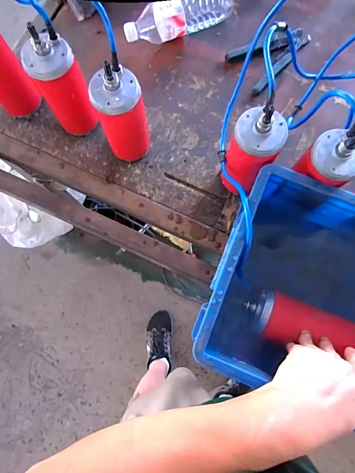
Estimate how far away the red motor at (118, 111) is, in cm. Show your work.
Endpoints: (104, 61), (142, 158)
True size ≈ 17.6 cm
Apparent size = √((142 - 104)² + (158 - 61)²) = 104 px
Focal length ≈ 300 px
Depth = focal length · true size / apparent size = 300 · 17.6 / 104 = 50.8 cm
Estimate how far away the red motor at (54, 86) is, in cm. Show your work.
Endpoints: (27, 24), (95, 127)
True size ≈ 21.5 cm
Apparent size = √((95 - 27)² + (127 - 24)²) = 123 px
Depth = focal length · true size / apparent size = 300 · 21.5 / 123 = 52.4 cm
